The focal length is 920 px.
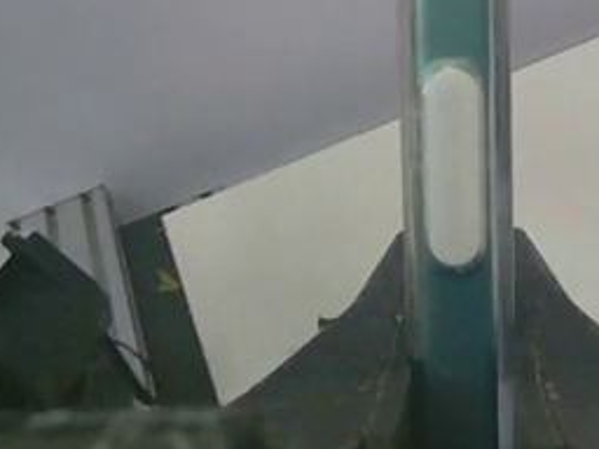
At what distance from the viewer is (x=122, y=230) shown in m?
0.77

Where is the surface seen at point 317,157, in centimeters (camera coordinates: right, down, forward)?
(1.6, -5.5, 75.9)

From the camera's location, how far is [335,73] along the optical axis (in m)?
0.81

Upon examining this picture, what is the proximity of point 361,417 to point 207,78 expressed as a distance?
28.15 inches

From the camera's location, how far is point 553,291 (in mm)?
111

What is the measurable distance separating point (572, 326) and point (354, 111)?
2.429 feet

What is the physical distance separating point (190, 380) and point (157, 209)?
0.836ft

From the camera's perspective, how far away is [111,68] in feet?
2.47

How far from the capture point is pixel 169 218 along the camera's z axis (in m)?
0.76

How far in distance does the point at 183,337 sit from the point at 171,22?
0.857 ft

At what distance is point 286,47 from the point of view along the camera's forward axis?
0.78 meters

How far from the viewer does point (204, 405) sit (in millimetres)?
576

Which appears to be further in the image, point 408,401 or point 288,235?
point 288,235

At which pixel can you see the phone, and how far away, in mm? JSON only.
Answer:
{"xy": [452, 38], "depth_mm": 83}

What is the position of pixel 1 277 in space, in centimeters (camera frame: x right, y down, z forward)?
(-13.7, 2.3, 46.5)

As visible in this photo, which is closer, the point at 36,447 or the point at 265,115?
the point at 36,447

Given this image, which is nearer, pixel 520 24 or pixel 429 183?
pixel 429 183

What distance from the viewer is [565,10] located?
0.83 m
